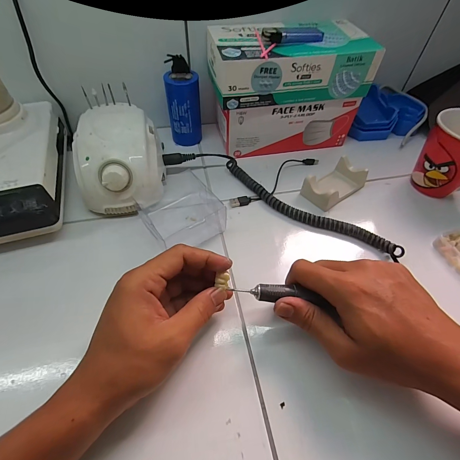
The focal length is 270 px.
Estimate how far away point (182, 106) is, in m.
0.395
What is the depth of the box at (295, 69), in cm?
37.8
